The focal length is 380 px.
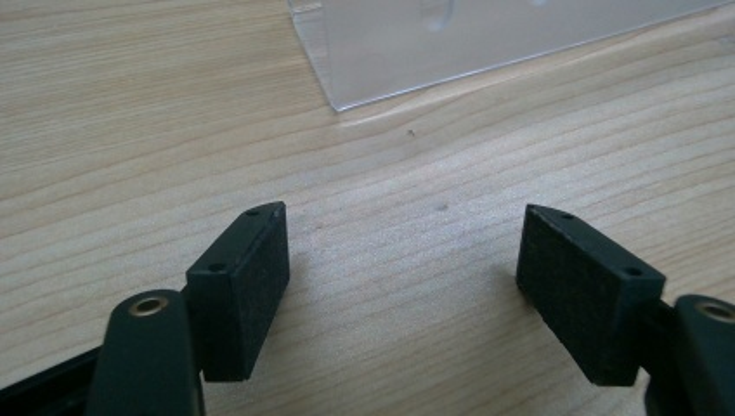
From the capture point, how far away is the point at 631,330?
76 millimetres

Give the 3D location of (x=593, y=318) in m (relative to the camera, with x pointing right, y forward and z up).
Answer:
(0.049, 0.081, -0.024)

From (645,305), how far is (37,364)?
169mm

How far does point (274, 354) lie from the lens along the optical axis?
0.419ft

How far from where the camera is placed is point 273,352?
5.04 inches

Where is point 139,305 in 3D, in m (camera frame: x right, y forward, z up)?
(-0.041, 0.067, -0.017)

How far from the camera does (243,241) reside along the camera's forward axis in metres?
0.083

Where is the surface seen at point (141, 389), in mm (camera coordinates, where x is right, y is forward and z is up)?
(-31, 50, -24)

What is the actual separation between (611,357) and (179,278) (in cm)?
13.4

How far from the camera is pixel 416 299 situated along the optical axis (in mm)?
145

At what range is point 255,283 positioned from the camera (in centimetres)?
8.1

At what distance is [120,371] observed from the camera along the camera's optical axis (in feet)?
0.173

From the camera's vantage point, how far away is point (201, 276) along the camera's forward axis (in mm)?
71

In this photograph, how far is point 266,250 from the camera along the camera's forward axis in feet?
0.288
